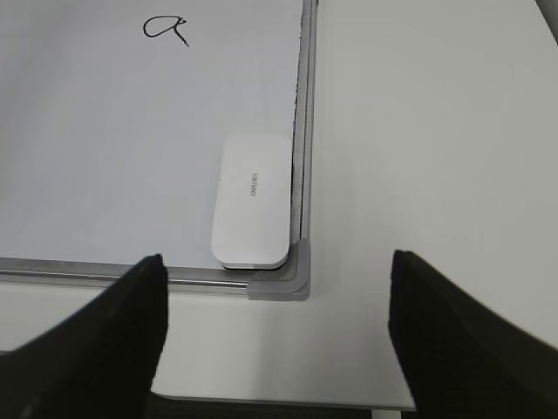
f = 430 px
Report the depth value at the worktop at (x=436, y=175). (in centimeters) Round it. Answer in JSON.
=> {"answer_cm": 40}
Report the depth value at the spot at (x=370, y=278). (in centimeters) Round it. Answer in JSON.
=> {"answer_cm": 34}
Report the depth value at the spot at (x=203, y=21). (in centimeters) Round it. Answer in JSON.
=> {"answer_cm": 54}
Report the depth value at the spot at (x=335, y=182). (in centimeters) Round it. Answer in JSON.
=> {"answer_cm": 40}
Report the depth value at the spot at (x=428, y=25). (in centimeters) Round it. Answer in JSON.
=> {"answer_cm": 53}
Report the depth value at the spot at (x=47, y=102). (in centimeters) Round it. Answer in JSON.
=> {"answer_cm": 46}
